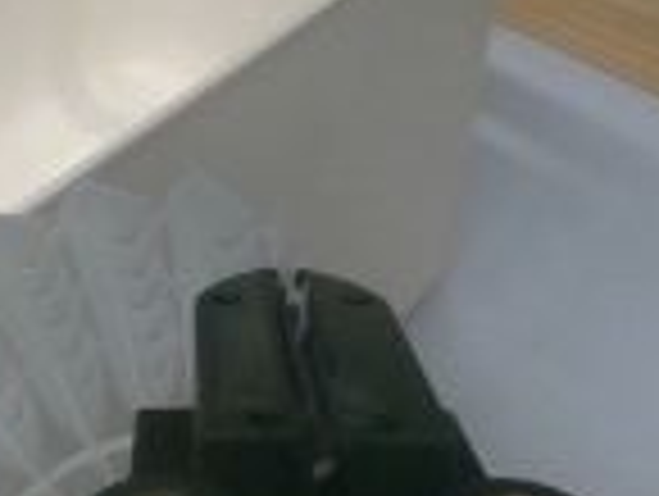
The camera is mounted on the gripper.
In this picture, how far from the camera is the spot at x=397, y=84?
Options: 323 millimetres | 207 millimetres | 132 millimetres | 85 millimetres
207 millimetres
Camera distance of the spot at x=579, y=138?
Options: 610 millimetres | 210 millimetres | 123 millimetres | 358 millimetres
358 millimetres
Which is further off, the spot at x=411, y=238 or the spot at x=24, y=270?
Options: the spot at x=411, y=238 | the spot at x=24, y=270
the spot at x=411, y=238
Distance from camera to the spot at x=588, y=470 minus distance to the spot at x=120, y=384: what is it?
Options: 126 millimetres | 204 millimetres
126 millimetres
